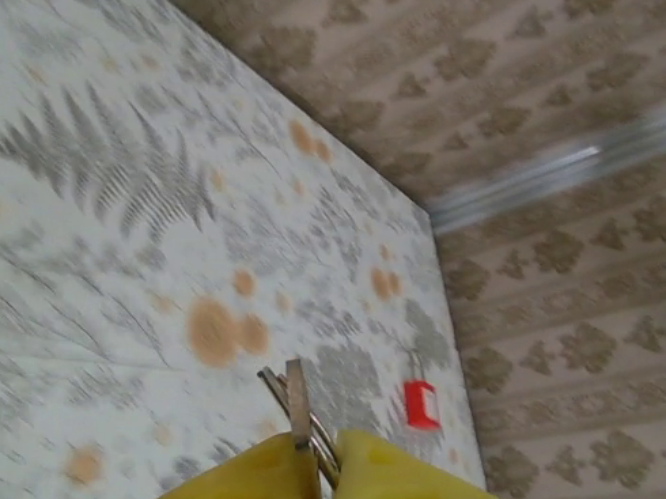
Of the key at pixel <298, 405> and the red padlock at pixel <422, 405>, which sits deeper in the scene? I think the red padlock.
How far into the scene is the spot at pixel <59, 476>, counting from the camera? Looks like 0.230 m.
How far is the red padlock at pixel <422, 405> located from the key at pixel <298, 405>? It's about 0.494 m.
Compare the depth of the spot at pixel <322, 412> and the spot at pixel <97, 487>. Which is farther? The spot at pixel <322, 412> is further away.
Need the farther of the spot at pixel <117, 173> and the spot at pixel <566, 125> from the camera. My answer is the spot at pixel <566, 125>.
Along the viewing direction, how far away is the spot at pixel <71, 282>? Estimated at 0.269 m.
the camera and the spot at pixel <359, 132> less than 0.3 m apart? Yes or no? no
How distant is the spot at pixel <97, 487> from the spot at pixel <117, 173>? Estimated: 0.179 m.
